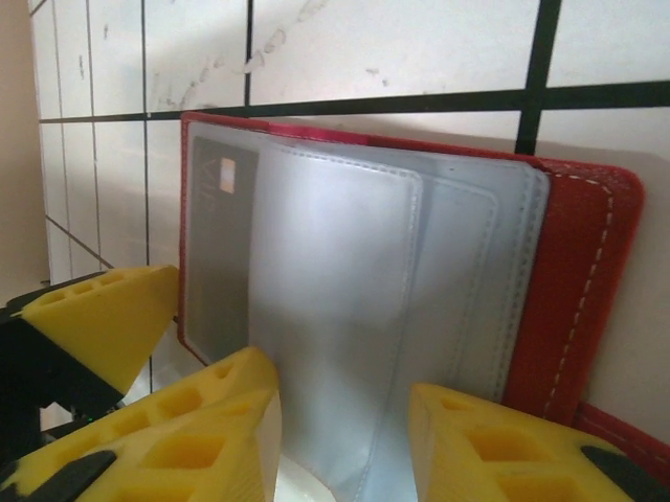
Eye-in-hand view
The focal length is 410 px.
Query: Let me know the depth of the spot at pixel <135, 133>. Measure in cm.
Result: 22.8cm
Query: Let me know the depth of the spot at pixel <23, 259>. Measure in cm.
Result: 50.1cm
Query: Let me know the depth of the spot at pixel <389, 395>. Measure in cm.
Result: 9.7cm
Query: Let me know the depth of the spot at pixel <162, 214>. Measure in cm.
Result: 21.1cm
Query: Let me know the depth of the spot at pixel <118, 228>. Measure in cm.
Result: 26.7cm
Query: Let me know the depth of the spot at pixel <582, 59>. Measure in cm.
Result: 7.0cm
